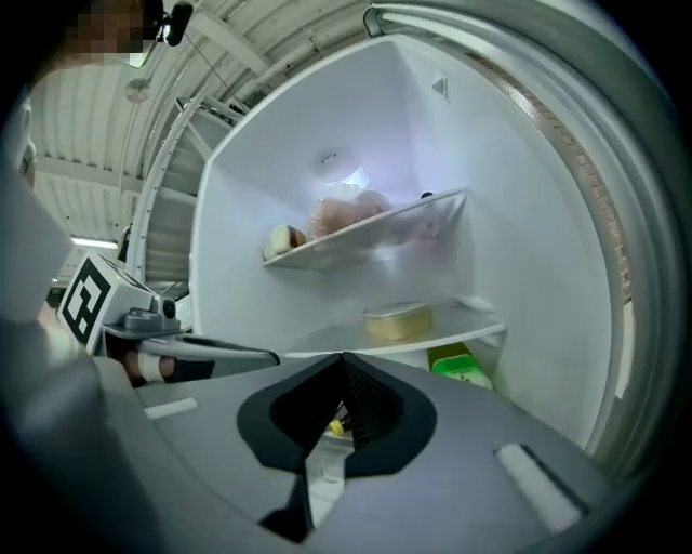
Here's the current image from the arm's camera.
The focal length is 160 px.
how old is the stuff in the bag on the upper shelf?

Can't tell its age from a photo.

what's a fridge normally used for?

It keeps food and drinks cold so they stay fresh longer.

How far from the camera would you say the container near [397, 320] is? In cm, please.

26.4

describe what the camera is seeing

A fisheye view past a gripper's dark jaws into an open, white-walled compartment with a few items on its shelves, under a ceiling with exposed beams.

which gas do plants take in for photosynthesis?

Carbon dioxide

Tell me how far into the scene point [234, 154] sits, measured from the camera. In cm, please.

26.0

